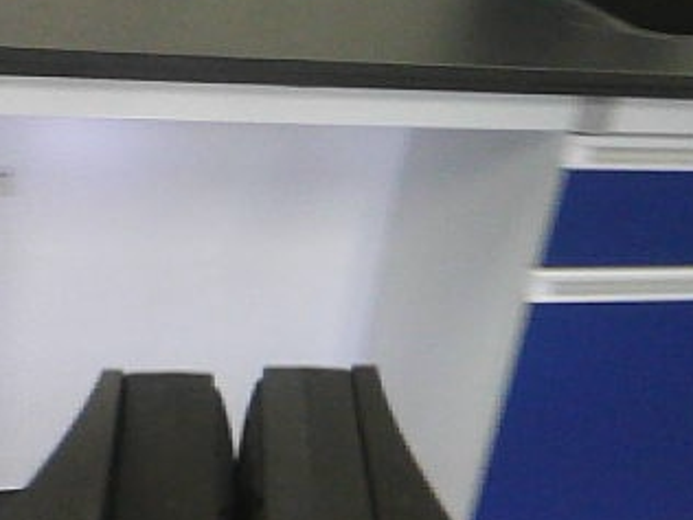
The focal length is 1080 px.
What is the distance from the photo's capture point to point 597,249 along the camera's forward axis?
43.87 inches

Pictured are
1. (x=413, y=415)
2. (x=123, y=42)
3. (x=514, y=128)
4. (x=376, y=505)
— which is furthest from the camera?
(x=413, y=415)

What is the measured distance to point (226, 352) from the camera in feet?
4.814

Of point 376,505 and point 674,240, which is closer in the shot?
point 376,505

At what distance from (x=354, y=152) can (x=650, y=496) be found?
0.526 meters

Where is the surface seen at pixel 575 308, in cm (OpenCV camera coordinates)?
(23.0, 4.7, 113.8)

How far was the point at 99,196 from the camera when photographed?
4.239ft

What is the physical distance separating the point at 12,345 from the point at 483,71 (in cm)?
72.4

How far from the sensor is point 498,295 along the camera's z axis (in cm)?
114.9

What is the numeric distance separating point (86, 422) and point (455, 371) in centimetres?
115.7

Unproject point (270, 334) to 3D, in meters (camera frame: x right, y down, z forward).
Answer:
(-0.103, 0.101, 1.478)

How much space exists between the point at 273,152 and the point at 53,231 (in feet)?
0.942

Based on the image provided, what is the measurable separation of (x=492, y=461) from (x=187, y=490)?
3.712ft

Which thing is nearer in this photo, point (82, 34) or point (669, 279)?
point (82, 34)

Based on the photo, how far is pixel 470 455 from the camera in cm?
121.5

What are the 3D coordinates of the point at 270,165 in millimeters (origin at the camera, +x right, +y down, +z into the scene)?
(-95, -118, 1354)

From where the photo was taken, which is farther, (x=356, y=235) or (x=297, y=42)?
(x=356, y=235)

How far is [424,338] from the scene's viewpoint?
1.320m

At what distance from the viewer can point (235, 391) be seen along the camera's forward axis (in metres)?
1.501

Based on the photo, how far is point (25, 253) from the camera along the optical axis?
1.297 meters

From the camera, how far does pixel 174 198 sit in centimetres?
132.8

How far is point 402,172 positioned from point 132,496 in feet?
4.215

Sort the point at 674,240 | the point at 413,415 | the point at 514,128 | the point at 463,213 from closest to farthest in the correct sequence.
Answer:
1. the point at 514,128
2. the point at 674,240
3. the point at 463,213
4. the point at 413,415
